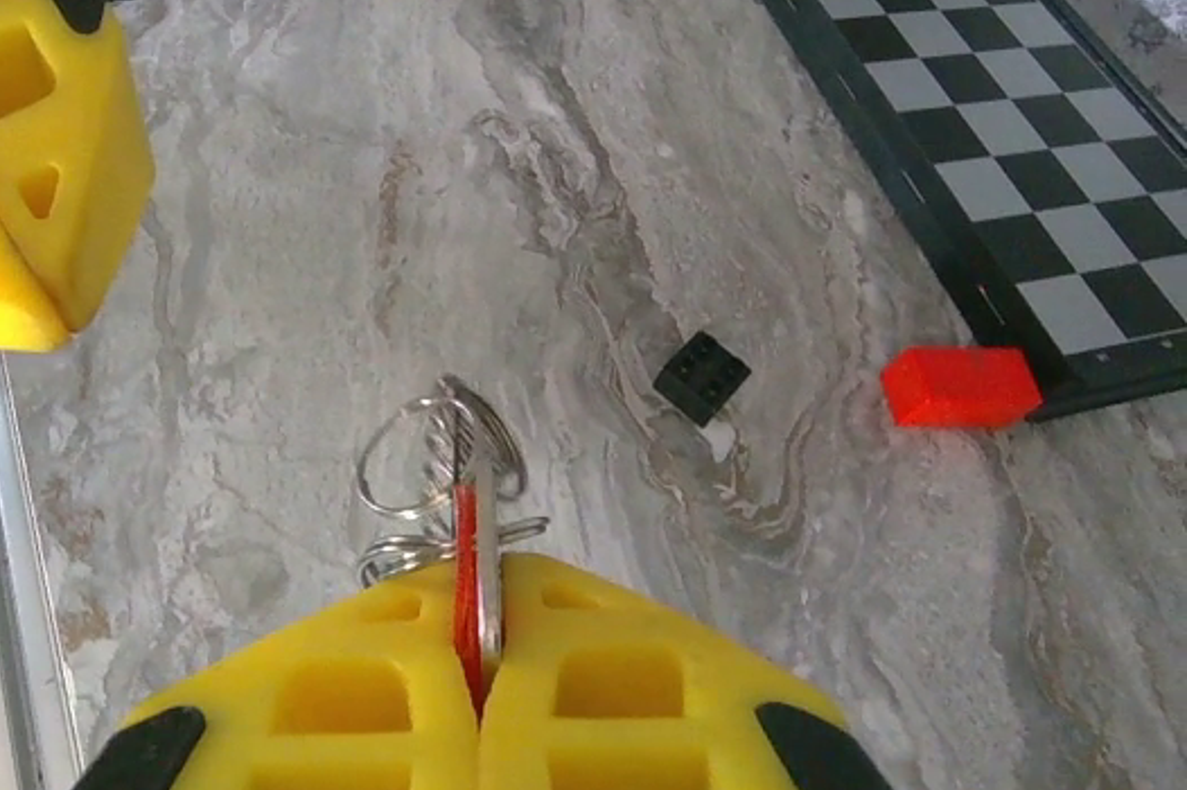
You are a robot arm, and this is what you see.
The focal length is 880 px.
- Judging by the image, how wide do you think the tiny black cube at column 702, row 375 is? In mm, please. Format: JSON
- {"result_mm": 32}
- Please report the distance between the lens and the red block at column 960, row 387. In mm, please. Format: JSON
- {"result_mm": 411}
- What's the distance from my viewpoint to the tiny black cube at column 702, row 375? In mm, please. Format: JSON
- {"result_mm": 410}
